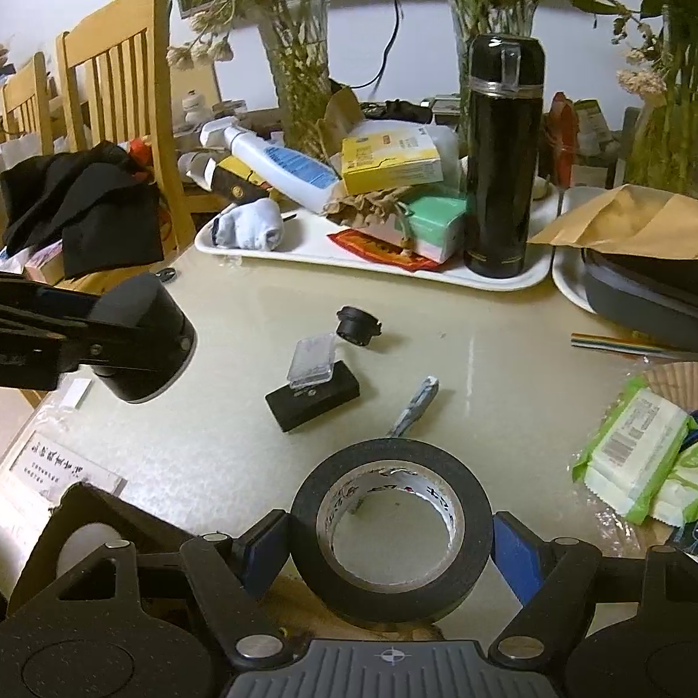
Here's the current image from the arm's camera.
Prompt: Would the camera flash's light be stronger by the time it reached the black round lens-like cap at <359, 325> than at the black tape roll?
Response: No.

Prompt: To drag a selection box from the center of the black round lens-like cap at <359, 325> to the center of the black tape roll in top-origin pixel coordinates, would the y displacement be positive or negative?
Response: Positive.

Prompt: If you index the photo as a matrix with rows counted from the top, does the black tape roll sit in an earlier row than the black round lens-like cap at <359, 325>?
Response: No.

